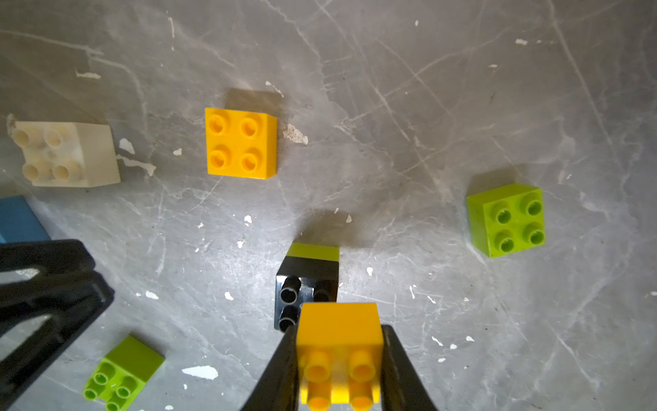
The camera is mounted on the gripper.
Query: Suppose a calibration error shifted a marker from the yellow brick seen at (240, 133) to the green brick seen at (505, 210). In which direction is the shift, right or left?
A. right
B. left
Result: A
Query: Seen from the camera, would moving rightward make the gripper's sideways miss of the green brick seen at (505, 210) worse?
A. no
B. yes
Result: A
